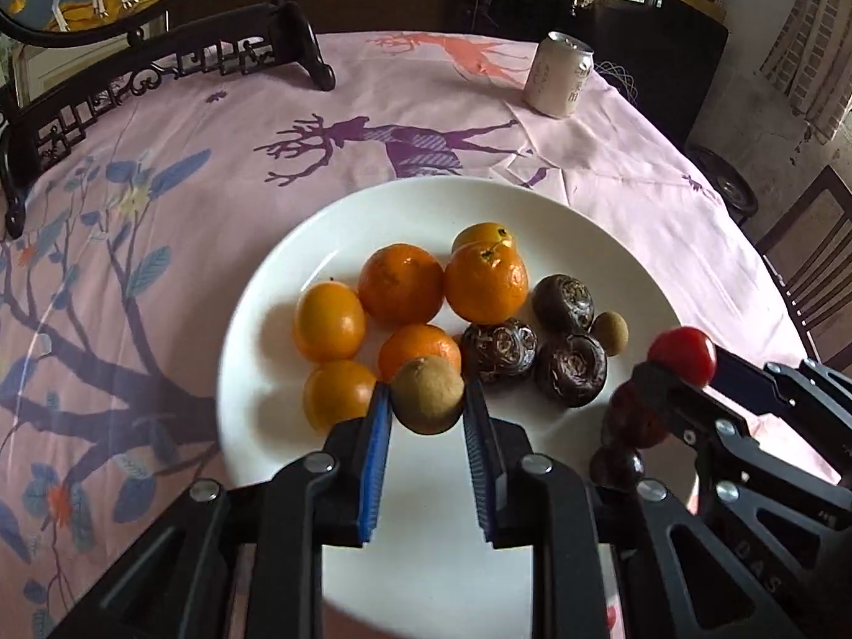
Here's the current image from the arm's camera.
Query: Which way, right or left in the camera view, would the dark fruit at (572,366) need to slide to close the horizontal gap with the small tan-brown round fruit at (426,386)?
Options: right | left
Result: left
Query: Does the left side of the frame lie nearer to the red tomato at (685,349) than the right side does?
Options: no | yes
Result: no
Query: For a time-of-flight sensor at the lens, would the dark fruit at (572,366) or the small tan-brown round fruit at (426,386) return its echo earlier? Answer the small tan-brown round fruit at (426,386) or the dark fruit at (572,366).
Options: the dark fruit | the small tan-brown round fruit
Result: the small tan-brown round fruit
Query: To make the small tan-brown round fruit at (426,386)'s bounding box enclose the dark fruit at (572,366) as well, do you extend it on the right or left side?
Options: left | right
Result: right
